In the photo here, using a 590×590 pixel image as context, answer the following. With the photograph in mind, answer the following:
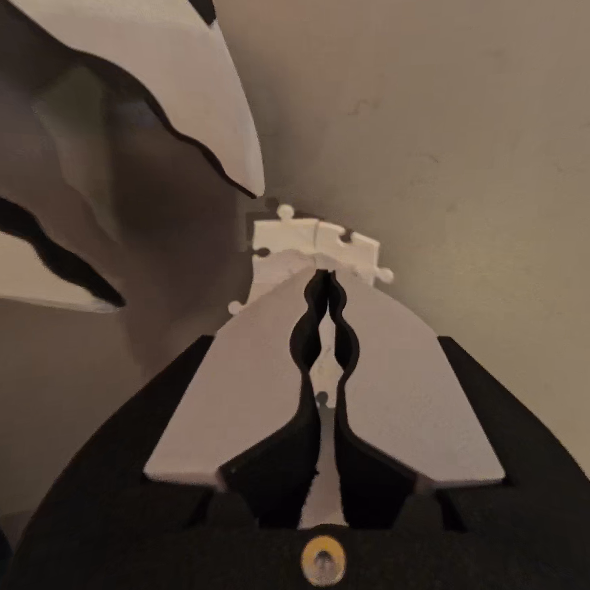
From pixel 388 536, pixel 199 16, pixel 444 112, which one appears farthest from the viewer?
pixel 444 112

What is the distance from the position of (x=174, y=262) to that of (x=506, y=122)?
147mm

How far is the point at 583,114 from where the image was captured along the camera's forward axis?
0.135 meters

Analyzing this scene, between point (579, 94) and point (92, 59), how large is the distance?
189mm

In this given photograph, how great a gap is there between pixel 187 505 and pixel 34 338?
162 mm

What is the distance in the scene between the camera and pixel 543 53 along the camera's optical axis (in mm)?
133

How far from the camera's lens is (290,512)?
0.602 feet

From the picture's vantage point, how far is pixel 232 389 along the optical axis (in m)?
0.080

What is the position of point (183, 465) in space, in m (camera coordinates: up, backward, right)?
(-0.030, -0.065, -0.019)

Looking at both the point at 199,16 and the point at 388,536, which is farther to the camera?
the point at 199,16

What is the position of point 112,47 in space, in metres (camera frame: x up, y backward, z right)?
(0.053, -0.086, -0.039)

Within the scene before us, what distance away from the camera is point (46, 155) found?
0.547 feet

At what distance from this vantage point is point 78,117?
162 mm

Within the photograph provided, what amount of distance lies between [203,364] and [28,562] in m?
0.042

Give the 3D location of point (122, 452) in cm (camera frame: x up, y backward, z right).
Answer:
(-2.9, -6.9, -3.0)

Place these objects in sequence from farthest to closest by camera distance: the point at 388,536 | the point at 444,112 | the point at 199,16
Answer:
the point at 444,112 → the point at 199,16 → the point at 388,536

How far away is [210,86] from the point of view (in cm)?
10.0

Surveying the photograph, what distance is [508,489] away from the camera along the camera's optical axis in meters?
0.058

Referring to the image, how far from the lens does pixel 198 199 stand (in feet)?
0.531

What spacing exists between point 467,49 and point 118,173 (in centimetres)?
14.7

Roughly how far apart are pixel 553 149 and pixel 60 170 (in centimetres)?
20.1
